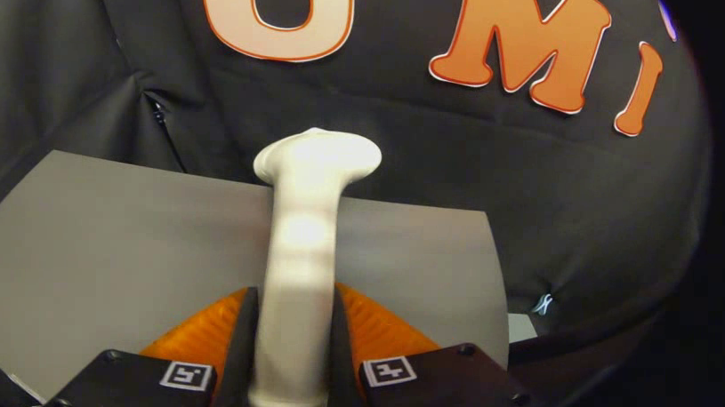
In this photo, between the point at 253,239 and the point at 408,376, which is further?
the point at 253,239

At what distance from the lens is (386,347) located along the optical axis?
9.5 centimetres

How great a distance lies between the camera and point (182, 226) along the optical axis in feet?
0.64

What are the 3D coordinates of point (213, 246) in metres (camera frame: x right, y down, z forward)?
(-0.105, 0.038, 0.189)

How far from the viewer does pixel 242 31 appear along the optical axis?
0.42 meters

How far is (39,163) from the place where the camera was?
195 millimetres

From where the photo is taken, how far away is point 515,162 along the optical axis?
0.61m

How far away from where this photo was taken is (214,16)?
389mm

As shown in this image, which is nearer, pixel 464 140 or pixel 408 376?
pixel 408 376

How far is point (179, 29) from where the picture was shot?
0.41 metres

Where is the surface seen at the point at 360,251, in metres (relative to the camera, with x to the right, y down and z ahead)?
(0.000, 0.040, 0.210)

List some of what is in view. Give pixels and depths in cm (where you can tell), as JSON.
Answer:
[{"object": "steamer", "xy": [303, 260], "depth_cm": 14.1}, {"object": "grey sheet", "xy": [113, 260], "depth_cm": 15.6}, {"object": "small square marker", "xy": [185, 374], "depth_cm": 5.8}, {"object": "black cloth wall", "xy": [4, 82]}]

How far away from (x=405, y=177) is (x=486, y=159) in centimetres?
20.4

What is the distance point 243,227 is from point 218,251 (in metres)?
0.03

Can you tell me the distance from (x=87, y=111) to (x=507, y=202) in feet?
3.52

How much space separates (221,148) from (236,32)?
0.39 m

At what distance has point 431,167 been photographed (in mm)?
666

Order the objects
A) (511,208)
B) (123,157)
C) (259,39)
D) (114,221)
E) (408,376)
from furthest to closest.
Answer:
(511,208), (123,157), (259,39), (114,221), (408,376)
